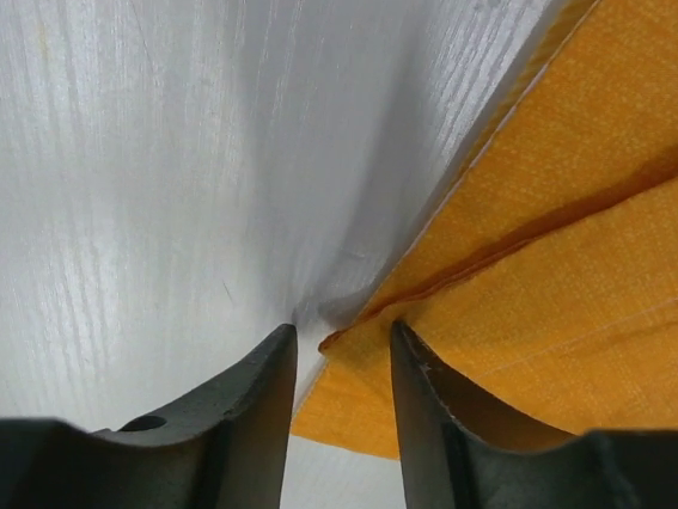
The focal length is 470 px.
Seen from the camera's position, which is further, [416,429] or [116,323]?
[116,323]

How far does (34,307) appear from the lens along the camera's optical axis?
0.482ft

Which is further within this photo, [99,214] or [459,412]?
[99,214]

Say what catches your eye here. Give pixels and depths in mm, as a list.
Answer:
- cloth (593,216): 119 mm

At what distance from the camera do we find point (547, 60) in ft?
0.319

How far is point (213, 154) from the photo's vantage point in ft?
0.373

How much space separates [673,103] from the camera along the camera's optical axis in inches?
3.98

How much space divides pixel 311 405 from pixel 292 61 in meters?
0.119

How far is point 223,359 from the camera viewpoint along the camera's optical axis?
0.158 m

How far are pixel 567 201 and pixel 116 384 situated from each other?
0.523 ft

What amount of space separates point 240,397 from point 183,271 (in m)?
0.059

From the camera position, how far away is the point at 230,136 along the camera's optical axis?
0.364ft

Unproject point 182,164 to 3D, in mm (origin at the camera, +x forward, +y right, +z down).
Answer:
(116, -38, -22)

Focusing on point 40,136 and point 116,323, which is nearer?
point 40,136

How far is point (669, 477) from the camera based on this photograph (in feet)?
0.100

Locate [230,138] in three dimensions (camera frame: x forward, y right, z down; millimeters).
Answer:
(111, -25, -27)

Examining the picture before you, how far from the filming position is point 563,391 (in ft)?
0.530

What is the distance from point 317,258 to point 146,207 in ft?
0.153
